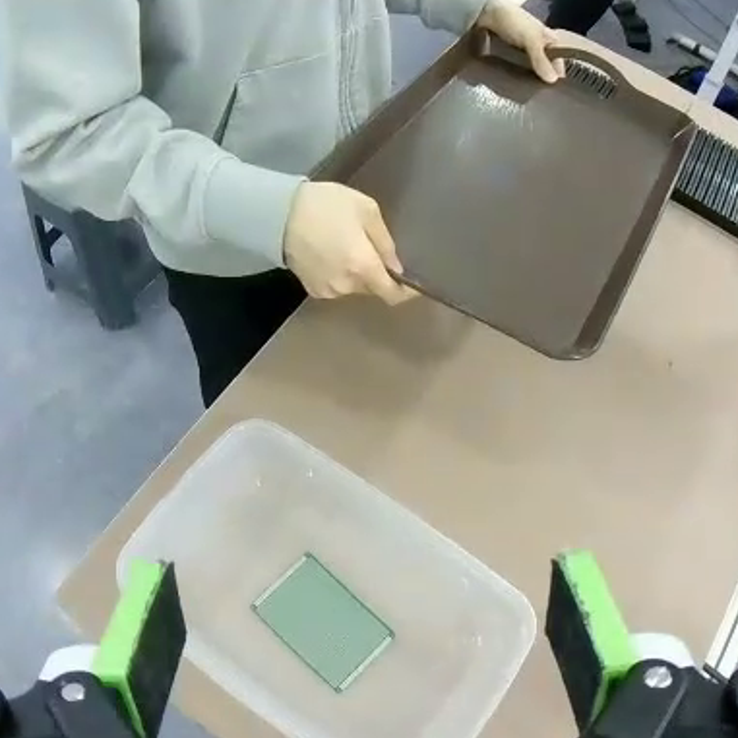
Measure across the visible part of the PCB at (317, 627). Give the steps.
Real size ≈ 8.4 cm
Edges: (292, 653), (353, 592)
Size in the image = √((353 − 292)² + (653 − 592)²) = 86 px
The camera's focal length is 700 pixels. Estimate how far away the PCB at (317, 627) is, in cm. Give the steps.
Depth = focal length × real size / size in the image = 700 × 8.4 / 86 = 68.4 cm
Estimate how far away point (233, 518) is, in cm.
68.1
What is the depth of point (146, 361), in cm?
175.4
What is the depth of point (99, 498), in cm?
156.2
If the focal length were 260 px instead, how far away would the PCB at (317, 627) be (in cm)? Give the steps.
Depth = focal length × real size / size in the image = 260 × 8.4 / 86 = 25.4 cm
